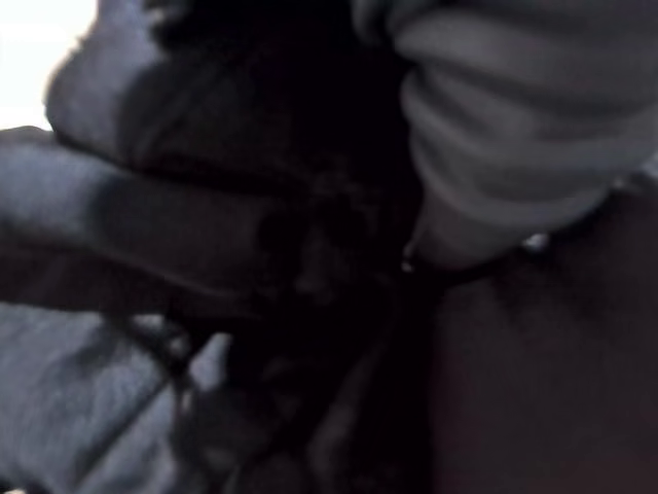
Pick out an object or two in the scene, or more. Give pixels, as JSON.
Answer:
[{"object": "black cloth", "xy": [309, 258]}]

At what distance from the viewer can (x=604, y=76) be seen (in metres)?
0.066

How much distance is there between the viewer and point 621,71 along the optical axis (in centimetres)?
6.5
